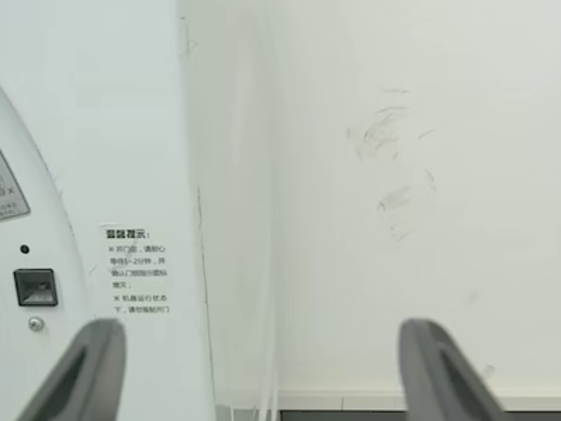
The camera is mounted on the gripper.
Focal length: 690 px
Prompt: camera to the spot at pixel (398, 254) distance pls
Reply in plain English.
Response: That's 1001 mm.

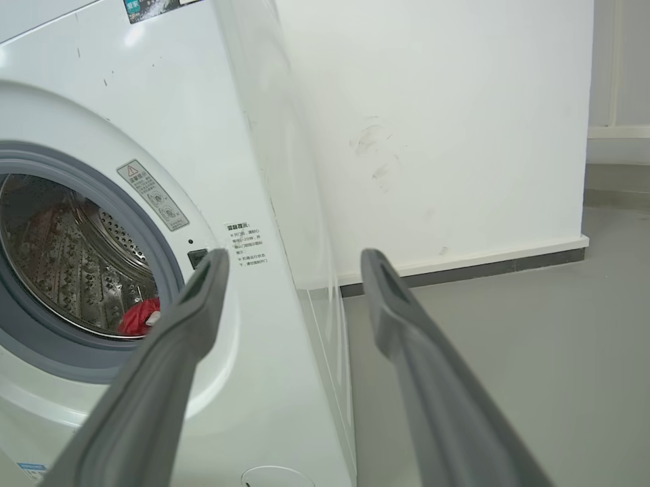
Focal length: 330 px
Prompt: camera to the spot at pixel (368, 370) distance pls
Reply in plain English.
Response: That's 814 mm.

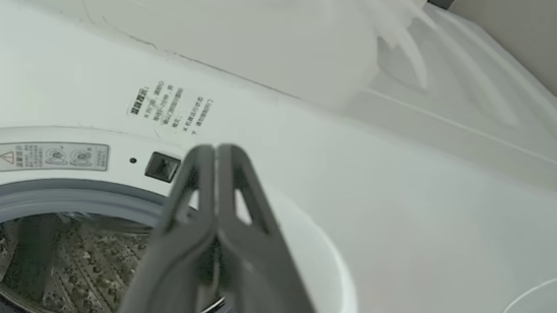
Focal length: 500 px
Prompt: camera to the spot at pixel (200, 99) distance pls
Reply in plain English.
Response: That's 316 mm.

